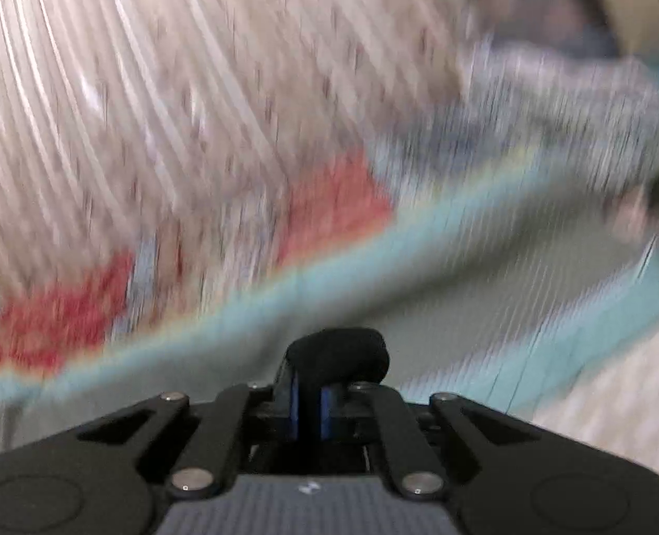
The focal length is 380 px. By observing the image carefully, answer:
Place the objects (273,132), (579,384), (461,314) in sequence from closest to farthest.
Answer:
(579,384)
(461,314)
(273,132)

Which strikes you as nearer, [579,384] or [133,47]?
[579,384]

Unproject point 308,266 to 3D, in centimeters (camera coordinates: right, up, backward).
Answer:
(-3.4, 0.1, -63.7)

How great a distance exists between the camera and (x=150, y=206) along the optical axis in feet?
3.991

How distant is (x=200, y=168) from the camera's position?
1200mm

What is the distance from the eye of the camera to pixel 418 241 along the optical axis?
573 millimetres

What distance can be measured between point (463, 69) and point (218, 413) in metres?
1.295

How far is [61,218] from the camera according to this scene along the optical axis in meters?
1.192

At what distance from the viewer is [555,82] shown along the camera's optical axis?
2.199ft

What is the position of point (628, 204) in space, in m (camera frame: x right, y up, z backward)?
(0.449, 0.096, -0.450)

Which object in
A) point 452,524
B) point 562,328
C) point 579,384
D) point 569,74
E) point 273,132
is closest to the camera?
point 452,524

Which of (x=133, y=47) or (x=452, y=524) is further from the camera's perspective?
(x=133, y=47)

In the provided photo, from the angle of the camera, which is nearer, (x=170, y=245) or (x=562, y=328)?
(x=562, y=328)

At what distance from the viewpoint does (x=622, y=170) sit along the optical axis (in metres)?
0.484

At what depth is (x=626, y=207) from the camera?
1.488ft

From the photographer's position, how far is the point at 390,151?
3.377 ft

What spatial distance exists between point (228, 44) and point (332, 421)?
126.7 centimetres

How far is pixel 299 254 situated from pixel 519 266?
0.382m

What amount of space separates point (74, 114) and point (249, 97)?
63.4cm

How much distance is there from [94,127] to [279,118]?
64.4 cm

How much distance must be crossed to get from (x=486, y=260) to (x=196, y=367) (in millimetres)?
492

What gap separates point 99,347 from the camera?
2.465 ft

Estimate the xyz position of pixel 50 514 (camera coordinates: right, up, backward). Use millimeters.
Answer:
(-41, -36, -37)
